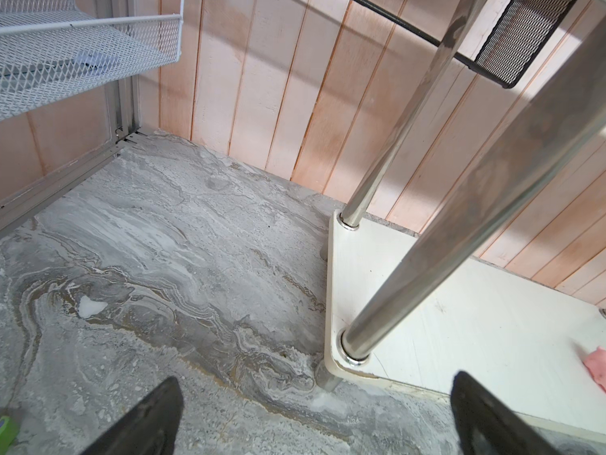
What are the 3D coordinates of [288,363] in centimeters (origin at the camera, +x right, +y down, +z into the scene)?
(-1.4, 12.4, 26.2)

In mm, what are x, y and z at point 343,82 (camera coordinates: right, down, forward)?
(62, -205, 409)

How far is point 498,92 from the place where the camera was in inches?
15.33

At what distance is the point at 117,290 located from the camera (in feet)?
0.858

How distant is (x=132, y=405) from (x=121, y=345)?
47 mm

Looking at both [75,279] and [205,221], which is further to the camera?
[205,221]

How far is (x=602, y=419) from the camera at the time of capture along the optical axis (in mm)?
252

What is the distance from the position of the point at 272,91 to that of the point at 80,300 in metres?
0.348

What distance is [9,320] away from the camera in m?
0.221

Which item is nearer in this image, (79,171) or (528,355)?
(528,355)

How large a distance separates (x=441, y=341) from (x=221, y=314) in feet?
0.712

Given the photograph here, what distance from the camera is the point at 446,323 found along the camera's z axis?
0.896ft

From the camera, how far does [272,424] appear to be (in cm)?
22.3

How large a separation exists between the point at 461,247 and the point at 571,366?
1.018 ft

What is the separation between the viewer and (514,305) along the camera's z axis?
33.4 cm

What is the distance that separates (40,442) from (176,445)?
0.081m

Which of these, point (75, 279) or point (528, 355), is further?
point (528, 355)

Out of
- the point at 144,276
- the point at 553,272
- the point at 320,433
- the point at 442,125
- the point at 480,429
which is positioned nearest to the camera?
the point at 480,429

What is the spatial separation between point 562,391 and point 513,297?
0.111m

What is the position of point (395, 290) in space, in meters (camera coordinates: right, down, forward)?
(0.059, 0.037, 0.167)

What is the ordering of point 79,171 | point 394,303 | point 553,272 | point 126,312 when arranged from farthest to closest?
1. point 553,272
2. point 79,171
3. point 126,312
4. point 394,303

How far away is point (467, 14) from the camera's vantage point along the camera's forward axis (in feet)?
0.683

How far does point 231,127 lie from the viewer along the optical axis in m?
0.466
